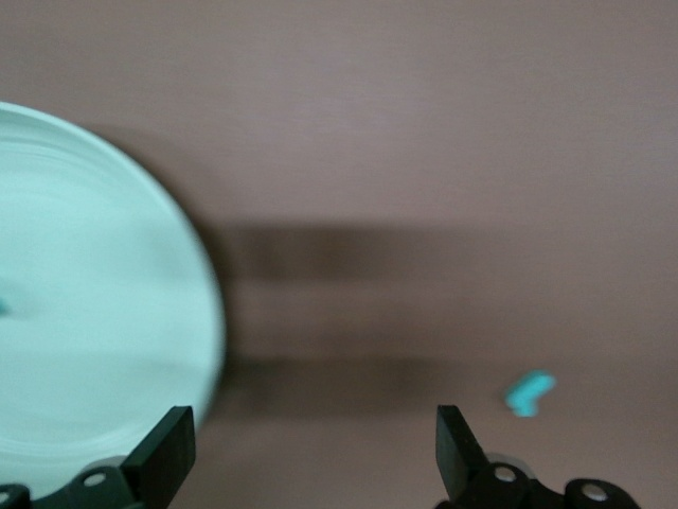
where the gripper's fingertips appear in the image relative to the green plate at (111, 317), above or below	Below.
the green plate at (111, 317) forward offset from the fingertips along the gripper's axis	1.9 in.
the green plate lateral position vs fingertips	Left: 4.3 in.
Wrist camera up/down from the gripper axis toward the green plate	Up.
